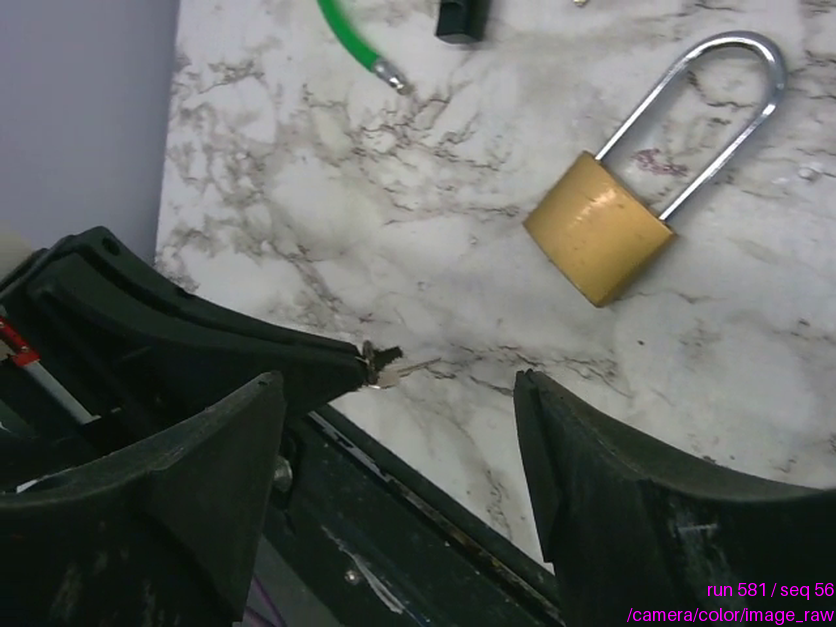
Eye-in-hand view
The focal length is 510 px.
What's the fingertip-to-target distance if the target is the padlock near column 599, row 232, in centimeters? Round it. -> 12cm
